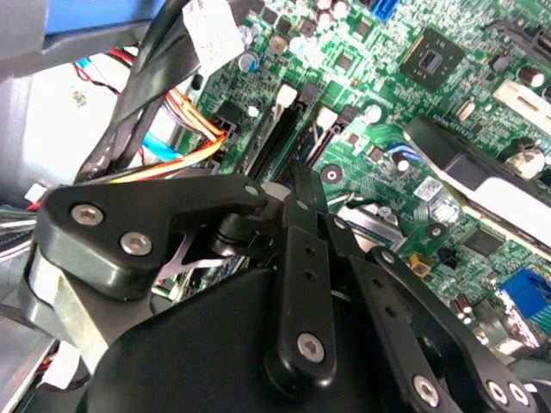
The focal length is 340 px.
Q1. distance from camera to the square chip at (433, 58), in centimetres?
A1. 15.4 cm.

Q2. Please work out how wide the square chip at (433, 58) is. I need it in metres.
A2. 0.022 m.

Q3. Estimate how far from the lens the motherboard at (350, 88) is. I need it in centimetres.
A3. 16.4 cm.

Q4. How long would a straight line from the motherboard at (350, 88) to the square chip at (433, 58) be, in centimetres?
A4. 3.9 cm.

